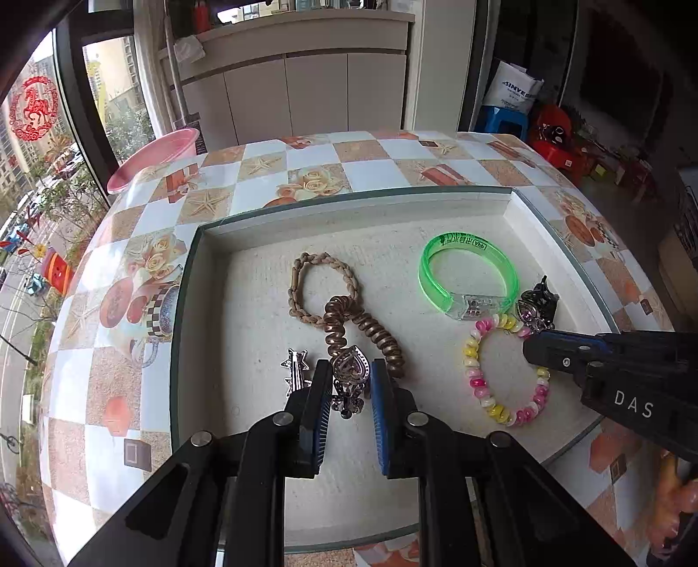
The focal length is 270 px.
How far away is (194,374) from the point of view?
133 millimetres

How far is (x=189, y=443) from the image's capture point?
0.203ft

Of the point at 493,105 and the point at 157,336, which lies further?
the point at 493,105

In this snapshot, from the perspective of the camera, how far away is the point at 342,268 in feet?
0.608

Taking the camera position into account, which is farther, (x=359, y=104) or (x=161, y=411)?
(x=359, y=104)

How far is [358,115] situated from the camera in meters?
1.151

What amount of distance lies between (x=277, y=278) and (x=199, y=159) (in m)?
0.291

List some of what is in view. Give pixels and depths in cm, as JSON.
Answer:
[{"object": "shallow grey tray", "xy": [349, 205], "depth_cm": 20.0}, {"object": "silver heart-shaped hair clip", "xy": [349, 375], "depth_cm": 12.7}]

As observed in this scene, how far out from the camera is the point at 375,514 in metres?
0.105

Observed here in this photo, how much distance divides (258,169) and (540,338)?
330 mm

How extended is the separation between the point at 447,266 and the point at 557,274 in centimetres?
10.7

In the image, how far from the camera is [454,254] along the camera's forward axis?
7.99 inches

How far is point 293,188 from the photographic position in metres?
0.260

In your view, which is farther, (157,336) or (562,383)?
(157,336)

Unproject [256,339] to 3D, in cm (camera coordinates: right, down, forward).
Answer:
(-6.0, 2.6, 16.2)

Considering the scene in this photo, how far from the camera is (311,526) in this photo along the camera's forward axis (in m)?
0.101

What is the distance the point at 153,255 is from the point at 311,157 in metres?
0.217

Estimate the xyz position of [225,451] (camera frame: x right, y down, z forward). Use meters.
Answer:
(-0.039, 0.048, 0.067)
